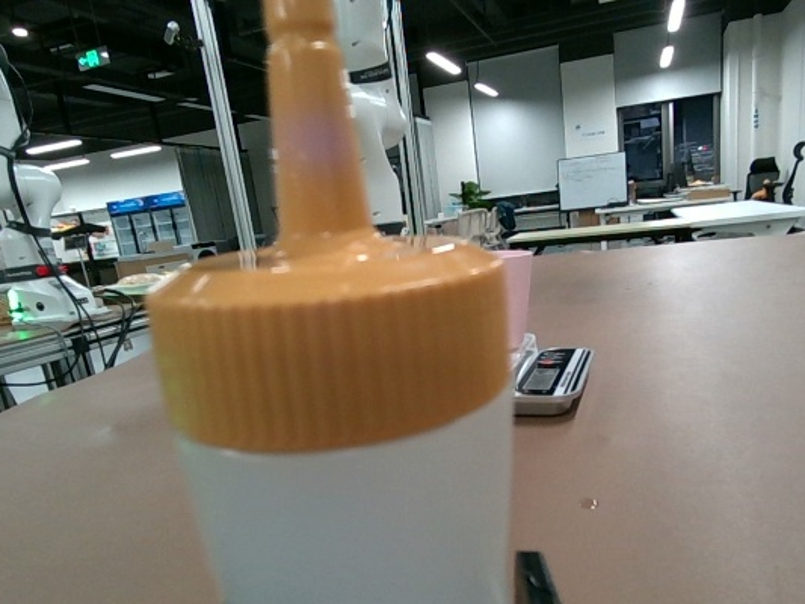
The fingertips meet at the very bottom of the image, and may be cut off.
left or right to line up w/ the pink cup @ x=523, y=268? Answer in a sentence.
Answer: To grasp the pink cup @ x=523, y=268, the jaws have to slide right.
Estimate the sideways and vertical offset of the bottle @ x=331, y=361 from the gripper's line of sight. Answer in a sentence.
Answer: Lining up the fingers on the bottle @ x=331, y=361 means moving them 0.005 m to the left and 0.070 m up.
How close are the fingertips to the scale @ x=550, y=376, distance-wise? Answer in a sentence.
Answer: Measured from the fingertips, the scale @ x=550, y=376 is 0.345 m away.
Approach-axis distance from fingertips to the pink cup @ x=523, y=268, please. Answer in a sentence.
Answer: Projected onto the approach axis, the distance from the fingertips to the pink cup @ x=523, y=268 comes to 0.354 m.
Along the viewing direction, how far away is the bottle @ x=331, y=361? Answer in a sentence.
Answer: From the viewpoint of this photo, the bottle @ x=331, y=361 is 0.074 m away.
